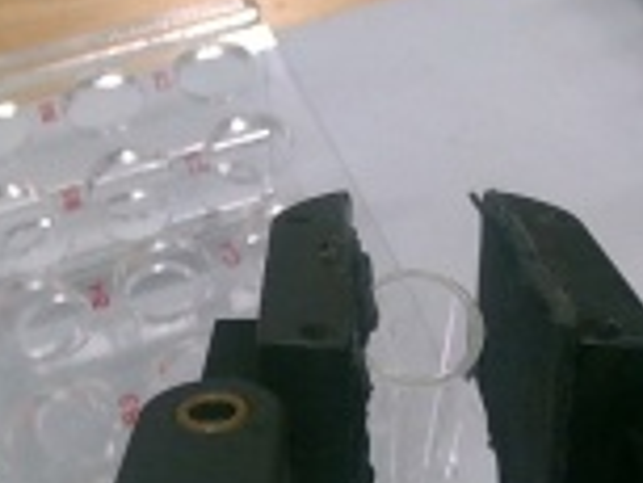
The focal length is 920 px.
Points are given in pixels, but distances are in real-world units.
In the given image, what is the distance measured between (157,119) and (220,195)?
0.03 metres

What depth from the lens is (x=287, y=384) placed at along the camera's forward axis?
7.8 centimetres

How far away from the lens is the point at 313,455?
0.08 m

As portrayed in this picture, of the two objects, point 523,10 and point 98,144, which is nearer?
point 98,144

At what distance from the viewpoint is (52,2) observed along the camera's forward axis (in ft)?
1.18

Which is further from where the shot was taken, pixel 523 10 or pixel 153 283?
pixel 523 10

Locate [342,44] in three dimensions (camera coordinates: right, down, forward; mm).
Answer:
(7, -66, 306)

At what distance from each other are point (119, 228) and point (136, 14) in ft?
0.68

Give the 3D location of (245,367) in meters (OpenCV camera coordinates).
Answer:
(-0.007, 0.012, 0.087)

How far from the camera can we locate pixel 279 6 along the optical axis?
354mm

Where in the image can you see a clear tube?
(413, 388)

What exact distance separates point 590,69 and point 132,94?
16.7 cm

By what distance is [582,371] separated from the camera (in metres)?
0.08

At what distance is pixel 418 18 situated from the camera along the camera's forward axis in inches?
12.33

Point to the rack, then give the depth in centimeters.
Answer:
(65, 178), 17.6 centimeters

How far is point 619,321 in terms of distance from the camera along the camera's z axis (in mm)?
79

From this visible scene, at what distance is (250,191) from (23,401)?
6.0 centimetres

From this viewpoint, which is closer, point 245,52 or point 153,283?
point 153,283

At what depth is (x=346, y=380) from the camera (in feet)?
0.26
